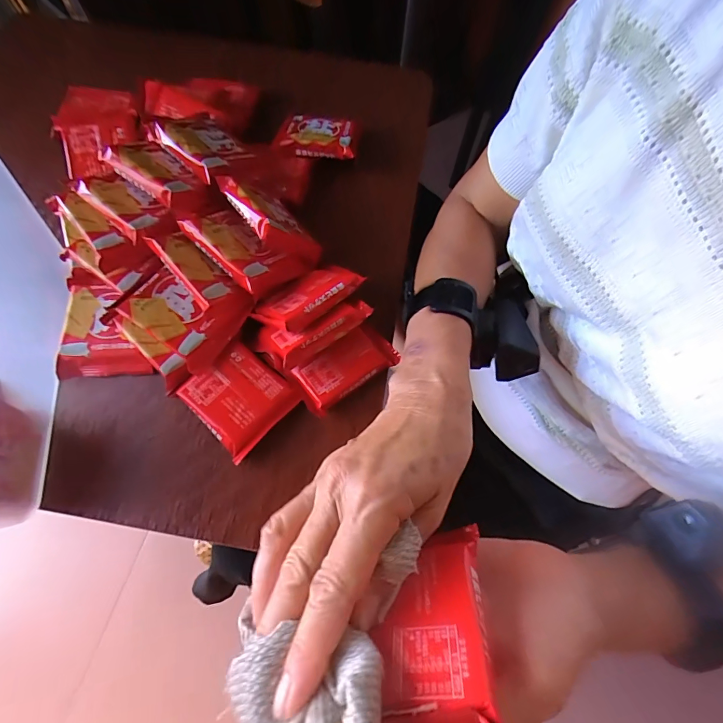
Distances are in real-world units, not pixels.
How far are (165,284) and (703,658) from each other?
0.441 metres

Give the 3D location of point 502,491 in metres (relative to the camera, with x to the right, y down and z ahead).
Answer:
(0.137, 0.127, 0.390)

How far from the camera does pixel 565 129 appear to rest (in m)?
0.253

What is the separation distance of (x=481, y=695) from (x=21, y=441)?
0.346 meters

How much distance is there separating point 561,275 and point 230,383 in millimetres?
266

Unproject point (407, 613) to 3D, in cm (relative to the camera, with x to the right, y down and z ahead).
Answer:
(2.1, 11.5, 18.3)

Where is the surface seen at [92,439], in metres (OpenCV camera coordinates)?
(-0.230, 0.067, 0.342)

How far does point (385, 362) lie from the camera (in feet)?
1.182

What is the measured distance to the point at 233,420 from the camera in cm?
33.3

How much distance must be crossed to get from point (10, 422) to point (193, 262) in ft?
0.584

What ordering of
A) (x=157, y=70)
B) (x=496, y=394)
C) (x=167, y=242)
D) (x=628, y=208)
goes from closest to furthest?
(x=628, y=208) → (x=167, y=242) → (x=496, y=394) → (x=157, y=70)

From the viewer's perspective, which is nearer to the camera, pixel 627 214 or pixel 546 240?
pixel 627 214

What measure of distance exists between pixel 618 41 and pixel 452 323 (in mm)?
169

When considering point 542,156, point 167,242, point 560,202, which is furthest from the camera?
point 167,242

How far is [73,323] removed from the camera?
35.5 cm

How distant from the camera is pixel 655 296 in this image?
0.684ft

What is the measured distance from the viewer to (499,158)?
294mm

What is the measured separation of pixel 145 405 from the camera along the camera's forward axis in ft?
1.164

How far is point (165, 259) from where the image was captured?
0.325 meters

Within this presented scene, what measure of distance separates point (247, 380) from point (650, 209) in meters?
0.297

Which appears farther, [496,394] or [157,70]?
[157,70]

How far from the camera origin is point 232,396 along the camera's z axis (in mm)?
339
